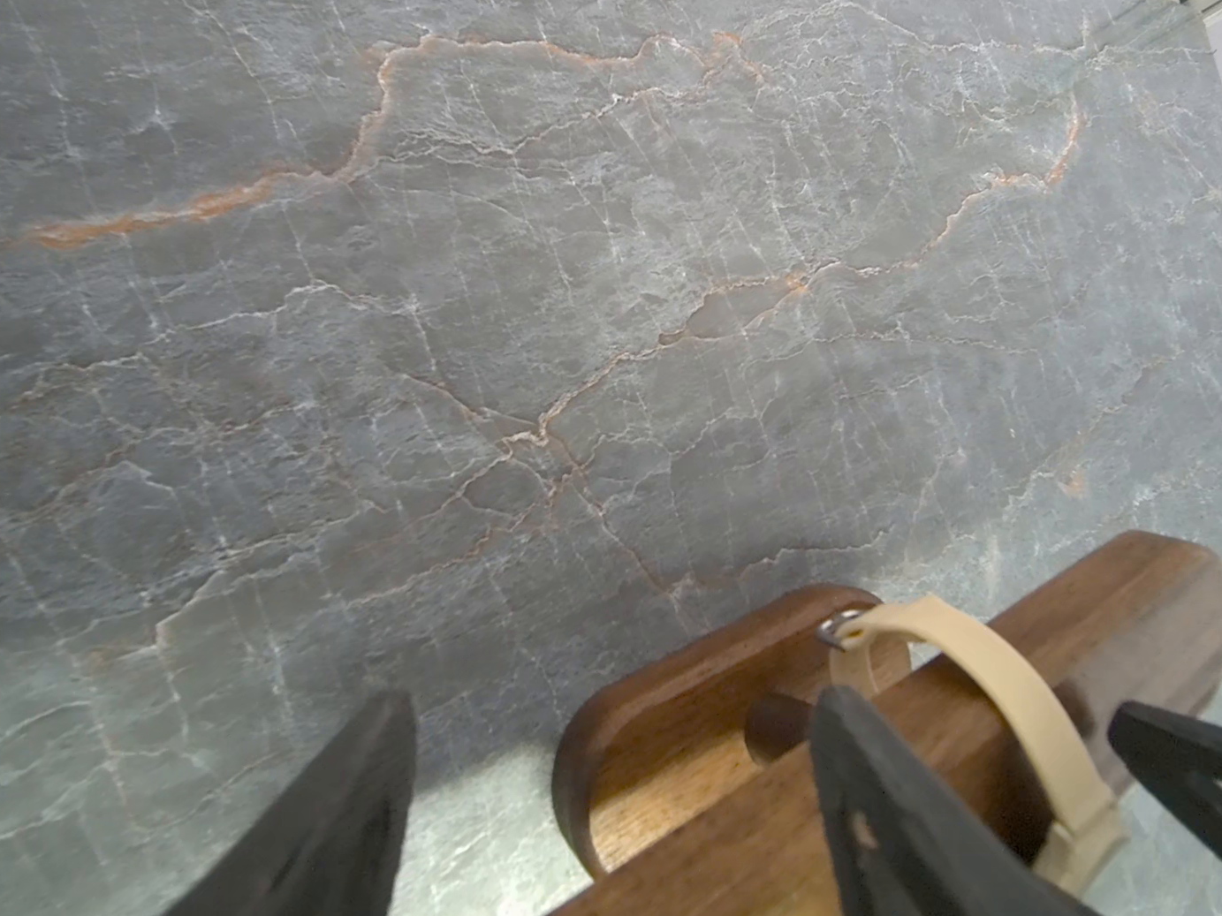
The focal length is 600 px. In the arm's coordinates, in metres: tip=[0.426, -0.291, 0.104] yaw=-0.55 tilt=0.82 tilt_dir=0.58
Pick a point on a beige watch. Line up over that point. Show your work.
Beige watch: at (1086, 834)
Going straight down, the gripper lands at: (480, 650)
Offset right in the picture: about 0.101 m
Offset up in the picture: about -0.026 m
Picture right, in the arm's axes = (cos(yaw), sin(yaw)) = (cos(-0.55), sin(-0.55)) = (0.853, -0.523)
Picture up, in the arm's axes = (-sin(yaw), cos(yaw)) = (0.523, 0.853)
Move = offset right * picture right + offset up * picture up = 0.101 * (0.853, -0.523) + (-0.026) * (0.523, 0.853) = (0.073, -0.075) m
Target = tip + move = (0.426, -0.291) + (0.073, -0.075) = (0.499, -0.366) m
Distance to move = sqrt(0.073^2 + (-0.075)^2) = 0.105 m
Lined up to begin with (within 0.02 m)? 0.105 >= 0.02, so no
